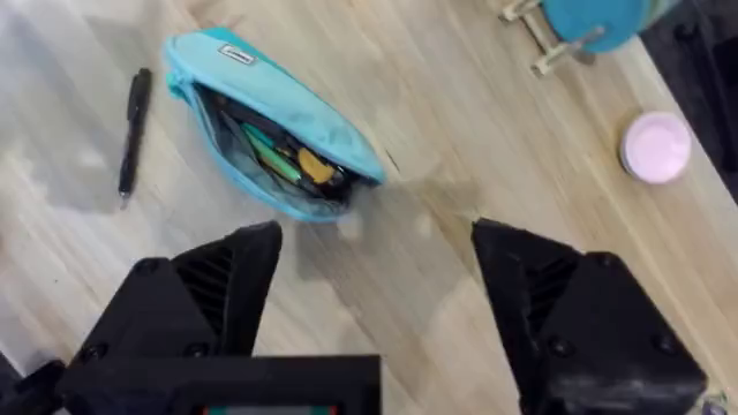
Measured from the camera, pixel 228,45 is 40 centimetres away.
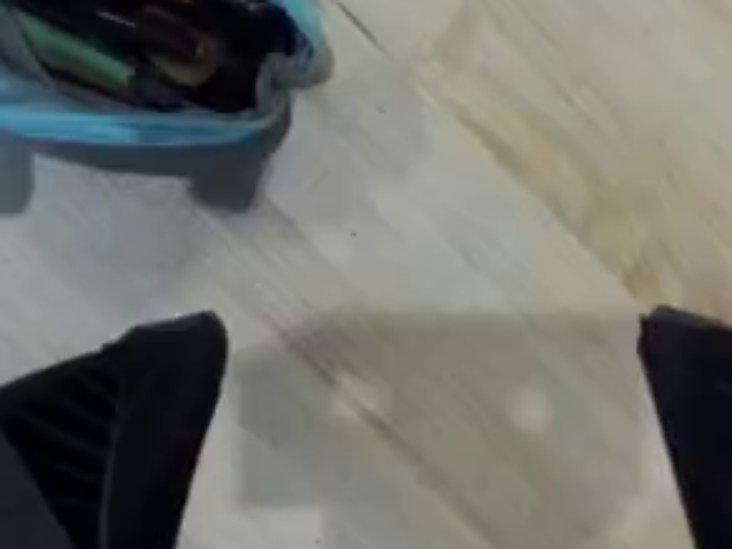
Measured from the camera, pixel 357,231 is 44 centimetres away.
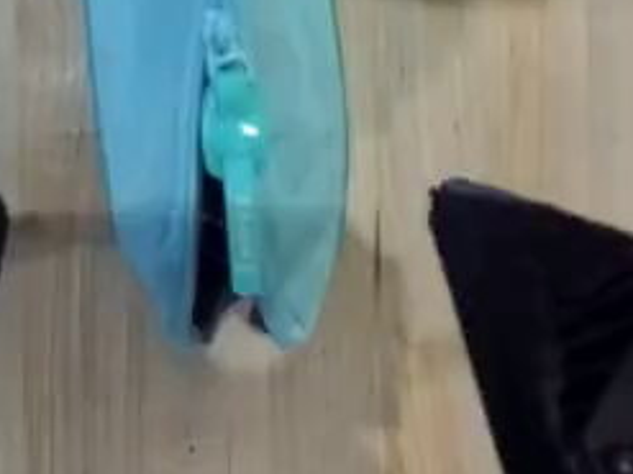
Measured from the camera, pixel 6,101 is 33 centimetres away.
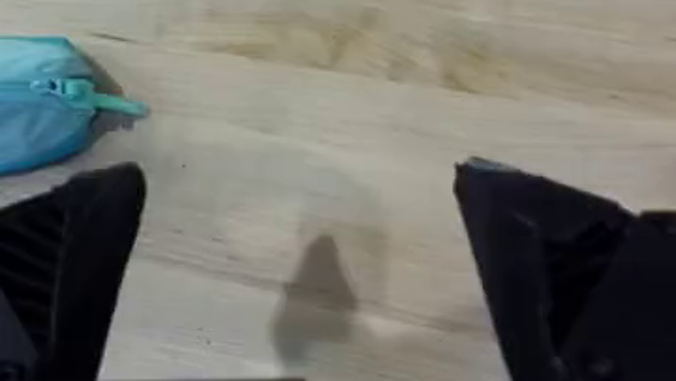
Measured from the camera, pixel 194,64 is 43 centimetres away.
